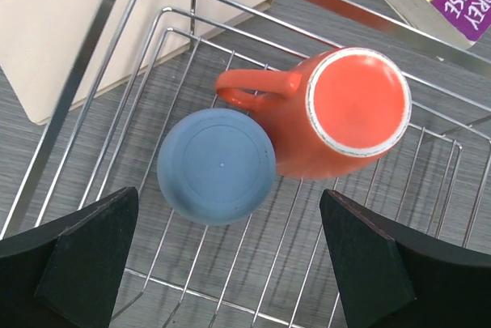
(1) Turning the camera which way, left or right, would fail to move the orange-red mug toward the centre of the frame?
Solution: left
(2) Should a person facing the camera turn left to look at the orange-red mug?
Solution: yes
